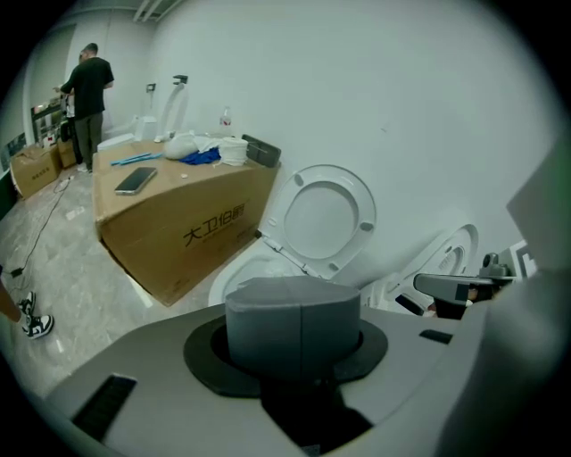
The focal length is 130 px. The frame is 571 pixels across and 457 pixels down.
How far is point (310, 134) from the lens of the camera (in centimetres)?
59.5

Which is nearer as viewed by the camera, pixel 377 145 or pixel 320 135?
pixel 377 145

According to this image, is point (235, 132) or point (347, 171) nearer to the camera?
point (347, 171)

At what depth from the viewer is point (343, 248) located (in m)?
0.453

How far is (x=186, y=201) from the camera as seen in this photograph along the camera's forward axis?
35.7cm

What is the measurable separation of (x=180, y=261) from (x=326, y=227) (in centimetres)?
59.4

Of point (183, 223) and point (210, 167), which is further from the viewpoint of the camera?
point (210, 167)

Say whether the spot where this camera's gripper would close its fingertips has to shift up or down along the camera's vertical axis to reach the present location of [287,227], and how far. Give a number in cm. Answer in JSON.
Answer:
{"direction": "up", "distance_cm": 6.3}

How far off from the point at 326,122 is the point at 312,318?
0.758 metres

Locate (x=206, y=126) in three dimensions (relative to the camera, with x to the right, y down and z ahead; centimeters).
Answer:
(-54.8, -71.3, 71.5)

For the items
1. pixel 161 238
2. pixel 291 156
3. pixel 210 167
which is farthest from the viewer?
pixel 291 156

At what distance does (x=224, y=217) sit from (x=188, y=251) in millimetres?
214

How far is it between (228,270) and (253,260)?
12.4cm

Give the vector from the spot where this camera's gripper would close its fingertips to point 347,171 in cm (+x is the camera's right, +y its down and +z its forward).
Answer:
(17.8, -22.9, 26.2)

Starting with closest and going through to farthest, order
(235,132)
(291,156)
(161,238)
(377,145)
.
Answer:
(161,238) < (377,145) < (291,156) < (235,132)

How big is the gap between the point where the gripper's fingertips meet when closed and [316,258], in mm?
423

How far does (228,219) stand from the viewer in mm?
625

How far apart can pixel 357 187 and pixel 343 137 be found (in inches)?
14.04

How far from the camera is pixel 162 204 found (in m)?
0.287

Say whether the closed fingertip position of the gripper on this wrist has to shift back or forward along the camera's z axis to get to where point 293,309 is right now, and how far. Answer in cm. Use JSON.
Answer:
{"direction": "back", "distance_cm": 5.4}

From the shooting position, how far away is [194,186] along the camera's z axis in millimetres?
354

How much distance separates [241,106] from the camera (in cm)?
64.7

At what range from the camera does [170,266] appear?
1.392ft

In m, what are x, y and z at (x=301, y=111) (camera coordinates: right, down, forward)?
(0.075, -0.601, 0.552)

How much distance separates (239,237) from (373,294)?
87.0 centimetres

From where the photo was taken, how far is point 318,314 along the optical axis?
0.057m

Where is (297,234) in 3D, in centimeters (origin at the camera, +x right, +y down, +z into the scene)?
(4.4, 1.8, 52.5)
